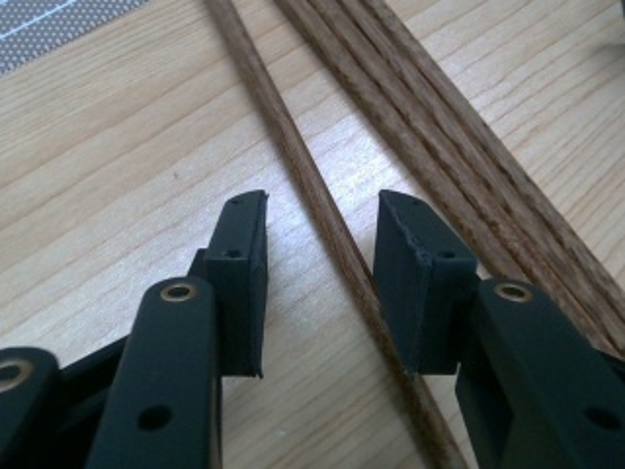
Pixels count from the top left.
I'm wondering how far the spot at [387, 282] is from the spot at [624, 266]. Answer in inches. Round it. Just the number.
3
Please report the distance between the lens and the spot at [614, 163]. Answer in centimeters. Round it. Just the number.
13
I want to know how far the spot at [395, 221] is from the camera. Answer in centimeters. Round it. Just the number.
9
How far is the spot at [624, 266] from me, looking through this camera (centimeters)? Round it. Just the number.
12
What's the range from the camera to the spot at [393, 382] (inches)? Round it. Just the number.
4
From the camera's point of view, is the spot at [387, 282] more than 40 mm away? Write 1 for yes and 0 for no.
1
